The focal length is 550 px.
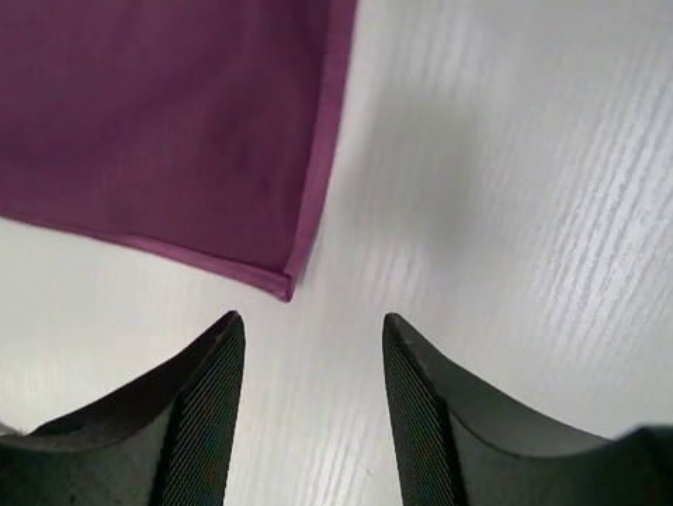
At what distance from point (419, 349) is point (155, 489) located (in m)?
0.062

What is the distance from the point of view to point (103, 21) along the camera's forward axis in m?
0.199

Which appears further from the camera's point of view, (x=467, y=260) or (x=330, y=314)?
(x=330, y=314)

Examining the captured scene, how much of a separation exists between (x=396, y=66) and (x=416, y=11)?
0.017m

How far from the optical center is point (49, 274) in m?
0.249

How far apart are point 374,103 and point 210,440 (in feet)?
0.402

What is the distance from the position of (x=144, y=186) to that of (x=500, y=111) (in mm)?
137

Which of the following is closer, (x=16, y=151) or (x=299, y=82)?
(x=299, y=82)

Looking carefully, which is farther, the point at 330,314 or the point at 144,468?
the point at 330,314

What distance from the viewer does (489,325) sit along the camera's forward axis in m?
0.198

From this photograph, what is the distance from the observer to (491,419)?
79 millimetres

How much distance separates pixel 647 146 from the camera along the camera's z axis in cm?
16.5

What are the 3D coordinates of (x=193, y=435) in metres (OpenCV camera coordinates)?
(-0.023, 0.030, 0.089)

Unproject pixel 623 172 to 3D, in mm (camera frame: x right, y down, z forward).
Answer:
(87, -25, 169)

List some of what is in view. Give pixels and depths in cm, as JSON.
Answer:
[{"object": "napkin", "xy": [287, 287], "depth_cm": 21.1}]

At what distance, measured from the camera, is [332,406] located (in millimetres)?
230

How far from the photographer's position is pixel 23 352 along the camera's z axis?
0.893 feet

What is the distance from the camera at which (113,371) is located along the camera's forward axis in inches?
10.19
